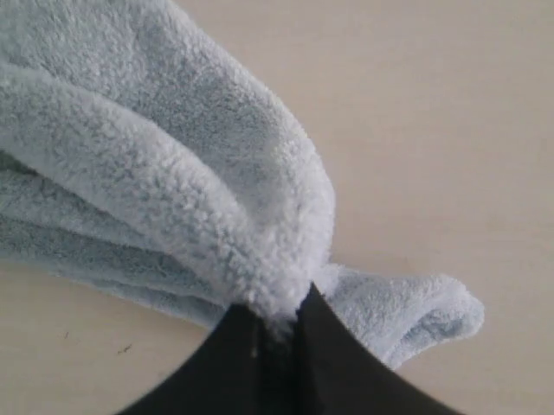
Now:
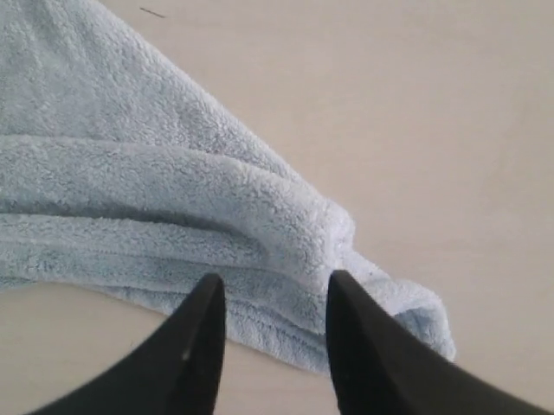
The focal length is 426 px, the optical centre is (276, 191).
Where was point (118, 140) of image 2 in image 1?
[45, 64]
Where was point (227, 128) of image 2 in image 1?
[198, 50]
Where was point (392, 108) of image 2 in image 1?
[426, 34]
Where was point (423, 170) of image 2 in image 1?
[461, 121]
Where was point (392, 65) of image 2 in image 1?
out of view
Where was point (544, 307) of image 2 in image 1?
out of view
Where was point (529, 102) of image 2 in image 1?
out of view
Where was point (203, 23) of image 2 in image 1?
out of view
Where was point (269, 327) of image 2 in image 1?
hidden
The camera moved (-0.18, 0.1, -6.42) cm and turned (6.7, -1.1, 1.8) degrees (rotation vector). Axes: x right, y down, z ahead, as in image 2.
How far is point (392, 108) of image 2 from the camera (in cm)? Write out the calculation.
In image 1: (426, 34)
Lens distortion: small
Without the rotation = (426, 34) rotated by (-6.7, 1.1, -1.8) degrees = (426, 83)
Disparity in x = 426 - 392 = 34 px
Pixels from centre = 426 - 276 = 150 px
Depth = (focal length · move right - pixels from centre · move ahead) / disparity = (426 · (-0.18) - 150 · (-6.42)) / 34 = (-76.68 - (-963)) / 34 = 886.32 / 34 = 26.1 cm
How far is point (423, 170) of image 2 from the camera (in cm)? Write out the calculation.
In image 1: (461, 121)
Lens distortion: small
Without the rotation = (461, 121) rotated by (-6.7, 1.1, -1.8) degrees = (467, 165)
Disparity in x = 467 - 423 = 44 px
Pixels from centre = 467 - 276 = 191 px
Depth = (focal length · move right - pixels from centre · move ahead) / disparity = (426 · (-0.18) - 191 · (-6.42)) / 44 = (-76.68 - (-1226.22)) / 44 = 1149.54 / 44 = 26.1 cm
